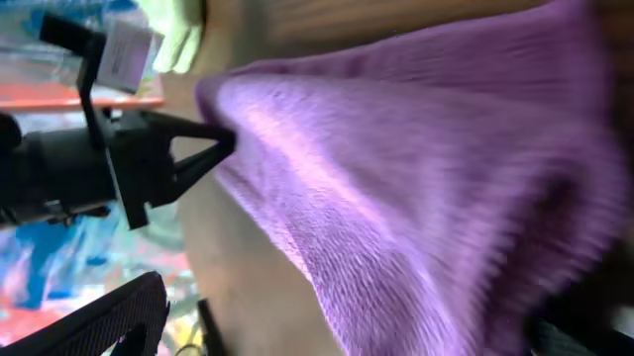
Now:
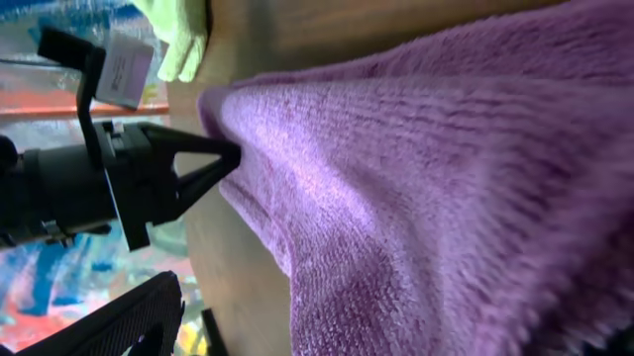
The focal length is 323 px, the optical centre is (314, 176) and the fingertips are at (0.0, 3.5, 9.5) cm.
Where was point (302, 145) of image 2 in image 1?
[293, 133]
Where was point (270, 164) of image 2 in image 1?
[265, 148]
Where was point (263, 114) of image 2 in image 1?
[256, 102]
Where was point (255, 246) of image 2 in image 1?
[249, 230]
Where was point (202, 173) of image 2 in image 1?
[199, 158]
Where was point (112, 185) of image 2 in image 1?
[113, 163]
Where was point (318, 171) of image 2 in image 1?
[306, 157]
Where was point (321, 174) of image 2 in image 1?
[309, 159]
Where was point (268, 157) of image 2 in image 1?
[263, 142]
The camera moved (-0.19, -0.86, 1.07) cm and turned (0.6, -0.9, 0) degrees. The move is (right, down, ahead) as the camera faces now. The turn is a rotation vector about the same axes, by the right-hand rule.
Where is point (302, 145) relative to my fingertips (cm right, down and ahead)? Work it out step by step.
Same point in image 1: (293, 133)
Lens distortion: small
With the camera's turn undone = (293, 133) rotated by (-0.6, 0.9, 0) degrees = (298, 136)
Shift in y = 136 - 145 = -9 px, too small to triangulate
Estimated depth ≈ 15.0 cm
Right of the camera = (x - centre x) × depth / focal length = (302 - 314) × 15.0 / 323 = -0.6 cm
Down from the camera = (y - centre y) × depth / focal length = (145 - 176) × 15.0 / 323 = -1.4 cm
From the fingertips = (right, down, depth) - fingertips = (-0.6, -1.4, 15.0) - (0.0, 3.5, 9.5) = (-0.6, -4.9, 5.5) cm
Would closing now pinch that exact spot? no
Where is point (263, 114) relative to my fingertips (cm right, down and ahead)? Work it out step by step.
Same point in image 1: (256, 102)
Lens distortion: small
With the camera's turn undone = (256, 102) rotated by (-0.6, 0.9, 0) degrees = (261, 106)
Shift in y = 106 - 114 = -8 px, too small to triangulate
Estimated depth ≈ 17.9 cm
Right of the camera = (x - centre x) × depth / focal length = (263 - 314) × 17.9 / 323 = -2.8 cm
Down from the camera = (y - centre y) × depth / focal length = (114 - 176) × 17.9 / 323 = -3.4 cm
From the fingertips = (right, down, depth) - fingertips = (-2.8, -3.4, 17.9) - (0.0, 3.5, 9.5) = (-2.8, -6.9, 8.4) cm
Would closing now pinch that exact spot? no
